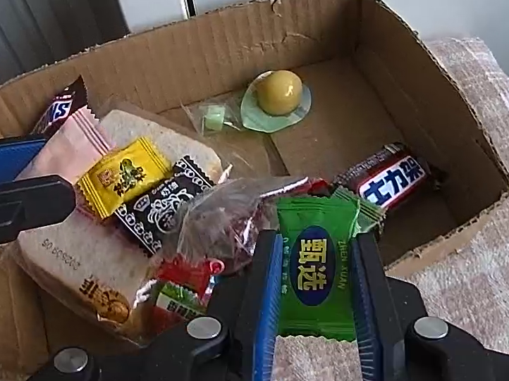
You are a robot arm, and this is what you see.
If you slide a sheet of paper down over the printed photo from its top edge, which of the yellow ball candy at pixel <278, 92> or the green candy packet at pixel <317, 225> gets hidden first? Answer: the yellow ball candy
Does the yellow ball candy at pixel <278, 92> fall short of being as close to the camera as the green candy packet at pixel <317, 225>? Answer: yes
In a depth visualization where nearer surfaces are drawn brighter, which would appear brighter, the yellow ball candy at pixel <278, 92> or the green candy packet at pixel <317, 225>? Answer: the green candy packet
